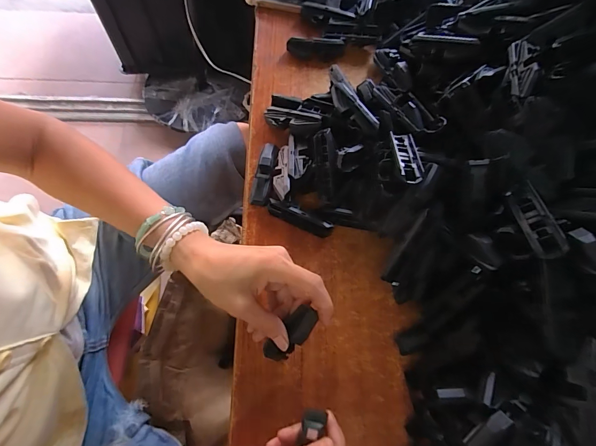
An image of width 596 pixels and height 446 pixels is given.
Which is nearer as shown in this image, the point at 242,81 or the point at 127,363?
the point at 127,363

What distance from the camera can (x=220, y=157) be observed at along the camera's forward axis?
0.45 meters

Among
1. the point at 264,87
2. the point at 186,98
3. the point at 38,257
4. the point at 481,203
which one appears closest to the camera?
the point at 481,203

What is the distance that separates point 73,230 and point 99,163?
0.17m

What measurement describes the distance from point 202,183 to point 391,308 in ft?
0.95

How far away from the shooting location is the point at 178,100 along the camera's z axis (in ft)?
3.38

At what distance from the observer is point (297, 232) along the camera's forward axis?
0.36 m

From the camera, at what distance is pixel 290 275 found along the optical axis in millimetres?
273

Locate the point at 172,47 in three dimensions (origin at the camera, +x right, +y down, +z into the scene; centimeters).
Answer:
(-37.7, -52.7, 101.3)

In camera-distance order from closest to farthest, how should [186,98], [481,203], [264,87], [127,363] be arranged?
[481,203] < [264,87] < [127,363] < [186,98]

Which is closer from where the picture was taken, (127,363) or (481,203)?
(481,203)

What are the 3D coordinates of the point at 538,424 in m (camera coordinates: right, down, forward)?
(0.162, 0.136, 0.228)

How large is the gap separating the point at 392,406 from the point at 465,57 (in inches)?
13.91

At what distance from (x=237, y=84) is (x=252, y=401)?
3.229ft

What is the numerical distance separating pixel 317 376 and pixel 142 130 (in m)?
0.99

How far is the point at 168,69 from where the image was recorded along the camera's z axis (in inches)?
42.54

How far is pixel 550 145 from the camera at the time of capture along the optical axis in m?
0.27

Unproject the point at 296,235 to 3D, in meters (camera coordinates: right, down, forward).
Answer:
(-0.002, 0.013, 0.363)

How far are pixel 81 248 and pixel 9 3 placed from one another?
1354 millimetres

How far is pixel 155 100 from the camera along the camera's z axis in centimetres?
104.5

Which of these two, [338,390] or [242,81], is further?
[242,81]

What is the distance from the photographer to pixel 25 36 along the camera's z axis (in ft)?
4.05

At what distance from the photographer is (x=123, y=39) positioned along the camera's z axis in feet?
3.28
